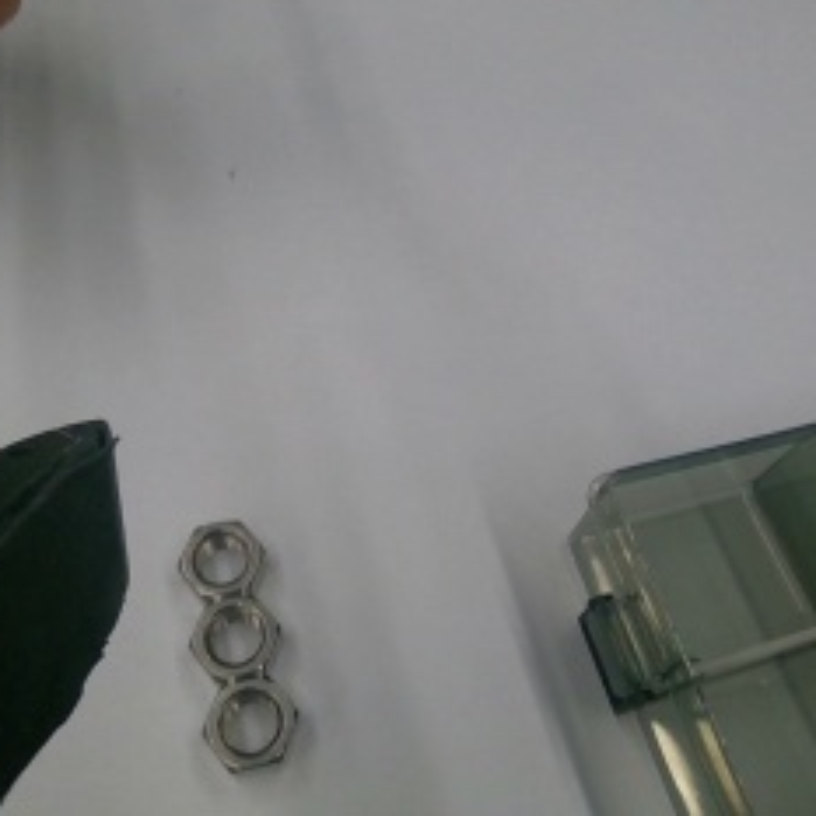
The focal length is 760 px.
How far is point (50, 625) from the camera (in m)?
0.07
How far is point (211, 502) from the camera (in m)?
0.22
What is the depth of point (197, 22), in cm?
32.2
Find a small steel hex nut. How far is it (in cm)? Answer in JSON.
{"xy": [222, 541], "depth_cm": 21.0}
